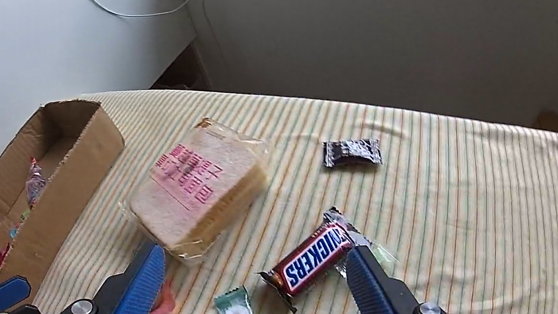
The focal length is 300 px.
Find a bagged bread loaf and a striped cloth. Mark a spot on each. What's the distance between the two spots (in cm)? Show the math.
Bagged bread loaf: pixel (206, 181), depth: about 22.2 cm
Striped cloth: pixel (496, 219), depth: about 18.3 cm
Offset in the image plane: about 23.5 cm
Depth offset = 22.2 - 18.3 = 3.9 cm
Total distance = sqrt(offset in the image plane^2 + depth offset^2) = sqrt(23.5^2 + 3.9^2) = 23.8 cm
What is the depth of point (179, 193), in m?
0.23
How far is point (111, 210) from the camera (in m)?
0.29
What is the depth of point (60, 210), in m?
0.26
